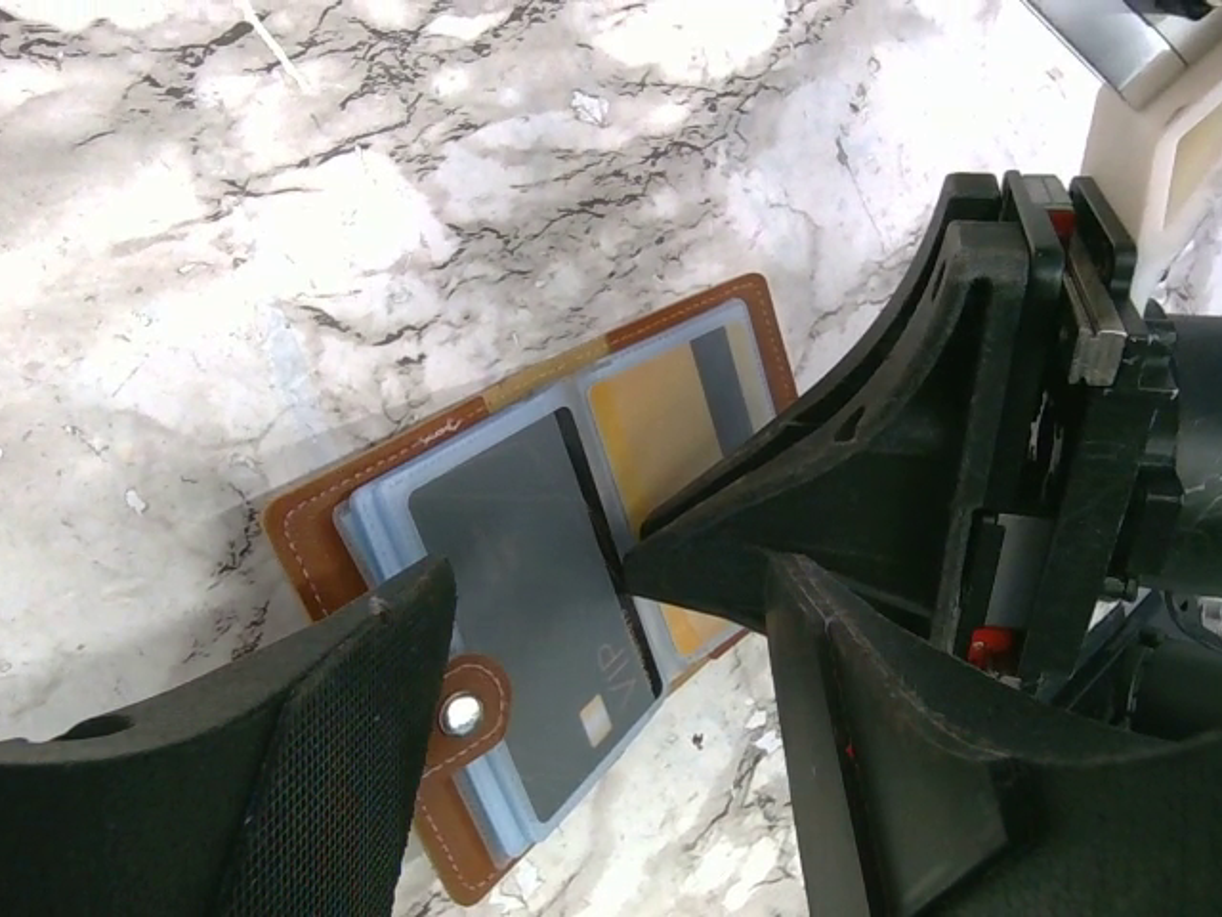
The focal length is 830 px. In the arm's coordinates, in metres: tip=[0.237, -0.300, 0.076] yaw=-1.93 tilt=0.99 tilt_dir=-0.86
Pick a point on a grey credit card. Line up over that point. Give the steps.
Grey credit card: at (508, 511)
Spot straight below the gripper: (483, 541)
Offset right in the picture ≈ 0.007 m
Offset up in the picture ≈ 0.006 m
Picture right, in the arm's axes = (cos(yaw), sin(yaw)) = (cos(-1.93), sin(-1.93)) = (-0.352, -0.936)
Picture up, in the arm's axes = (-sin(yaw), cos(yaw)) = (0.936, -0.352)
Move = offset right * picture right + offset up * picture up = 0.007 * (-0.352, -0.936) + 0.006 * (0.936, -0.352) = (0.003, -0.009) m
New position = tip + move = (0.237, -0.300) + (0.003, -0.009) = (0.240, -0.309) m
Length of the move = sqrt(0.003^2 + (-0.009)^2) = 0.009 m
Lined up before the move (within 0.02 m)? 0.009 < 0.02, so yes
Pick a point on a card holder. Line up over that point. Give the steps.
Card holder: at (627, 363)
Spot straight below the gripper: (483, 541)
Offset right in the picture ≈ 0.045 m
Offset up in the picture ≈ 0.043 m
Picture right, in the arm's axes = (cos(yaw), sin(yaw)) = (cos(-1.93), sin(-1.93)) = (-0.352, -0.936)
Picture up, in the arm's axes = (-sin(yaw), cos(yaw)) = (0.936, -0.352)
Move = offset right * picture right + offset up * picture up = 0.045 * (-0.352, -0.936) + 0.043 * (0.936, -0.352) = (0.024, -0.057) m
New position = tip + move = (0.237, -0.300) + (0.024, -0.057) = (0.261, -0.357) m
Length of the move = sqrt(0.024^2 + (-0.057)^2) = 0.062 m
Lined up before the move (within 0.02 m)? 0.062 >= 0.02, so no
